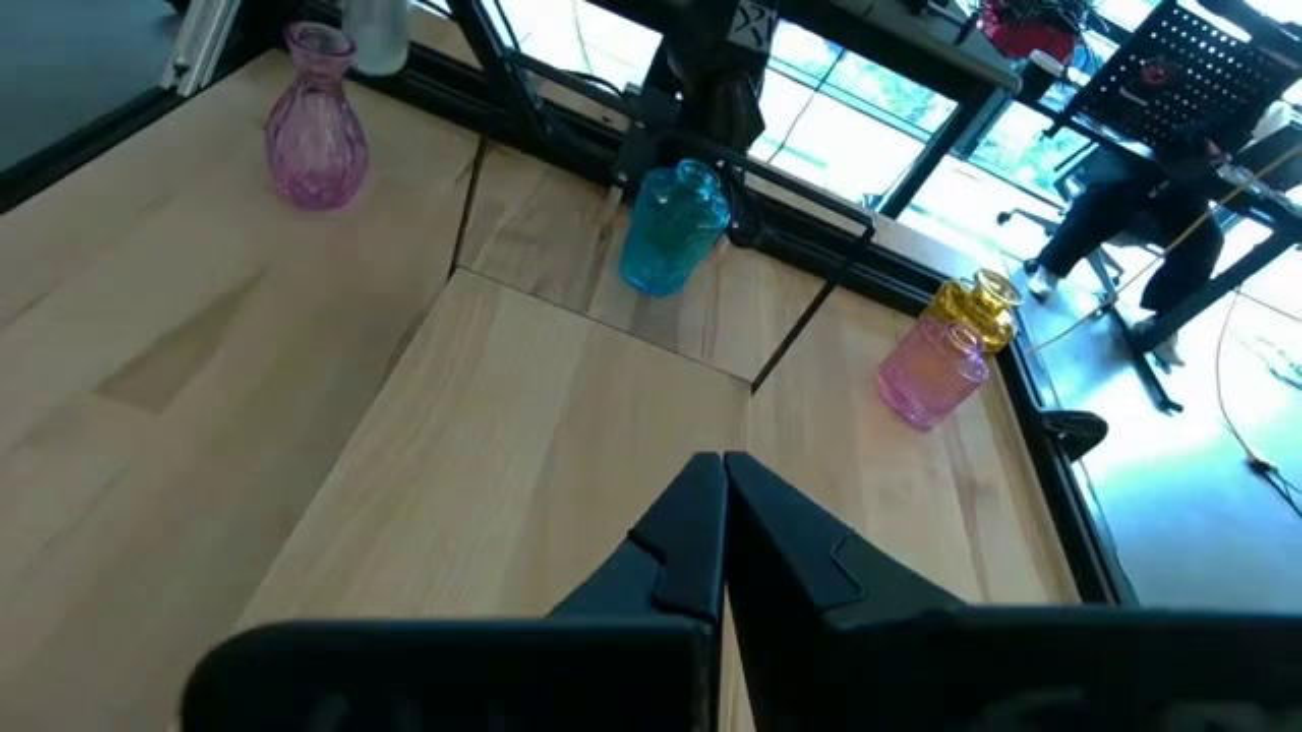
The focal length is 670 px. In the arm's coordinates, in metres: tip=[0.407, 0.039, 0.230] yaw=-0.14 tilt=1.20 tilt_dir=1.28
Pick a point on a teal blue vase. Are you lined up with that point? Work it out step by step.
Teal blue vase: pixel (680, 210)
Spot straight below the gripper: below the picture
Offset right in the picture ≈ 0.058 m
Offset up in the picture ≈ 0.355 m
Picture right, in the arm's axes = (cos(yaw), sin(yaw)) = (cos(-0.14), sin(-0.14)) = (0.990, -0.140)
Picture up, in the arm's axes = (-sin(yaw), cos(yaw)) = (0.140, 0.990)
Move = offset right · picture right + offset up · picture up = 0.058 · (0.990, -0.140) + 0.355 · (0.140, 0.990) = (0.107, 0.343) m
Target = tip + move = (0.407, 0.039) + (0.107, 0.343) = (0.514, 0.382) m
Distance to move = √(0.107² + 0.343²) = 0.359 m
Lined up (within 0.02 m)? 0.359 ≥ 0.02, so no
